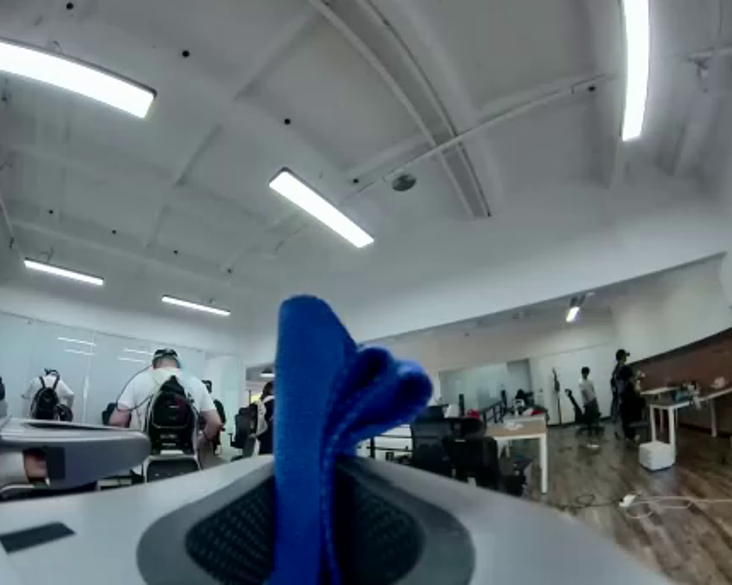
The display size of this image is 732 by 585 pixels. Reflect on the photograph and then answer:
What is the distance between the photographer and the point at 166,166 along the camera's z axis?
228.0cm

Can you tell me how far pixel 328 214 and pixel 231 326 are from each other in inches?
161.59

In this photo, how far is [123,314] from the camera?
11.032 ft

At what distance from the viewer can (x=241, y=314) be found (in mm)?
5337

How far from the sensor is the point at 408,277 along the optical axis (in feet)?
12.117

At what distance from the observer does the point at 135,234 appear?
3002 millimetres

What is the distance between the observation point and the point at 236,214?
10.511ft

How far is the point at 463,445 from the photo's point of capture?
1.791 m

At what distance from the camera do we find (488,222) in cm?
327.3

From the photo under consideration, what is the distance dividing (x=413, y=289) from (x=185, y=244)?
3.597m

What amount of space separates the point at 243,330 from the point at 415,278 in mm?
3944

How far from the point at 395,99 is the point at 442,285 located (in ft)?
7.148

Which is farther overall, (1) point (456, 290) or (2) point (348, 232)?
(1) point (456, 290)

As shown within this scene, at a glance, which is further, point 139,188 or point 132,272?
point 132,272

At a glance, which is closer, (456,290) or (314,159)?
(314,159)

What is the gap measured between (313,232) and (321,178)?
1053 mm

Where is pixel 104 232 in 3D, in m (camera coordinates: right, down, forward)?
(-3.923, -1.094, 2.753)

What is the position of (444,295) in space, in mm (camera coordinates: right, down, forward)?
(1006, 34, 3330)

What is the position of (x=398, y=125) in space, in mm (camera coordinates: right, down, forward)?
(358, -1631, 2380)

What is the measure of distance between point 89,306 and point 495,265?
20.500 feet

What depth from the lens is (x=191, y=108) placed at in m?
1.822
